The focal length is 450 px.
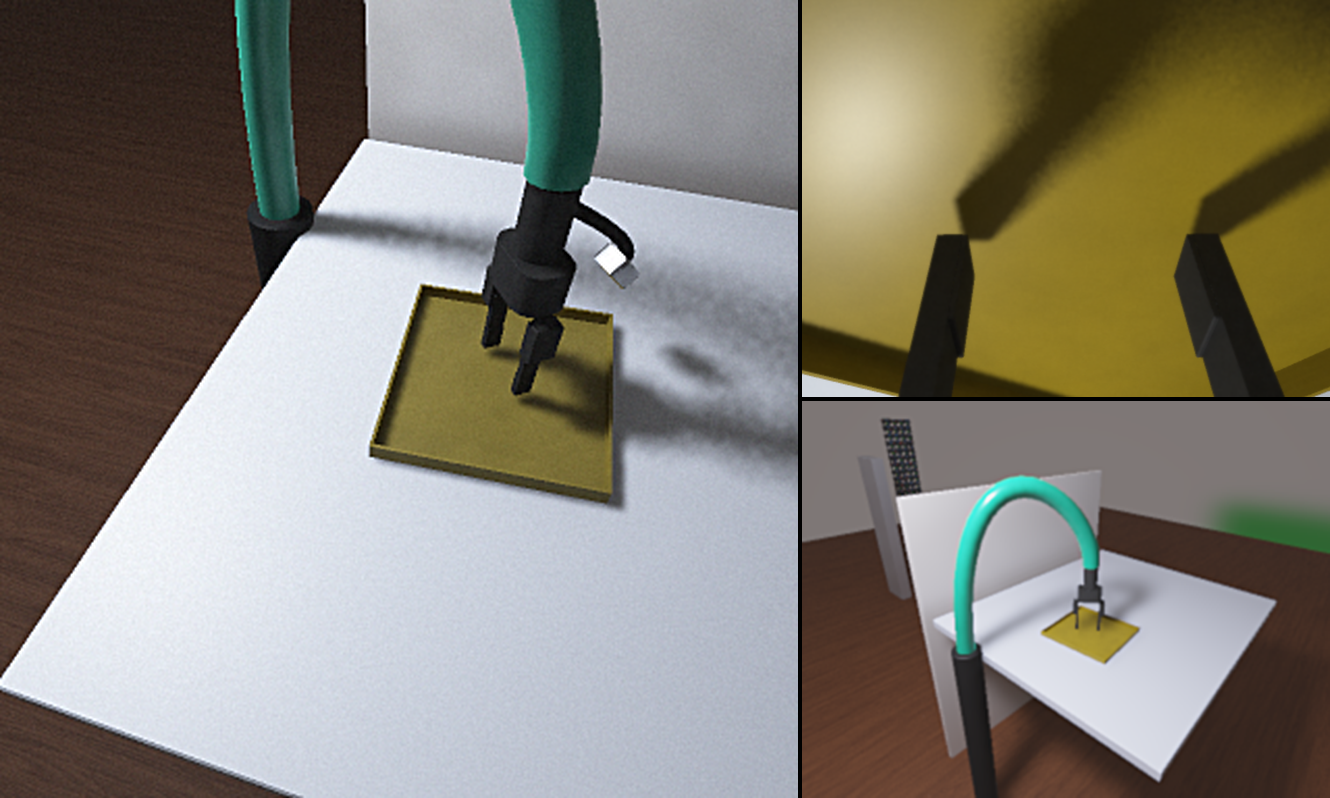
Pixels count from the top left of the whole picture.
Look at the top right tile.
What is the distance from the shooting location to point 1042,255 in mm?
151

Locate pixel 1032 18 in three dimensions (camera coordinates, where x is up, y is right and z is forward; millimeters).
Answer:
(38, -7, 99)

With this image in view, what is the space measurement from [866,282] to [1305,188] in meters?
0.15

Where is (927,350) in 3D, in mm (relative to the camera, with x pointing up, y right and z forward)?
(-35, -32, 100)

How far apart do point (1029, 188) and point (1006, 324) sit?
75 mm

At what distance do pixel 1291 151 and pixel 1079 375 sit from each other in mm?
141

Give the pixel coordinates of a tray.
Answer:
(1040, 166)

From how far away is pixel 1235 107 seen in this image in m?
0.12

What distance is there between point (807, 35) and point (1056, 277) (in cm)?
10.4

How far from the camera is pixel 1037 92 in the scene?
11.0 cm

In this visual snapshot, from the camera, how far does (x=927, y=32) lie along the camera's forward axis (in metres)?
0.10

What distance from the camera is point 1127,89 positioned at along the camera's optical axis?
0.364 ft

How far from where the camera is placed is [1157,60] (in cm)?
10.7

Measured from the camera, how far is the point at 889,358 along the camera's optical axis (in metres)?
0.20

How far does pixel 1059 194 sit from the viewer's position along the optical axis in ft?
0.43
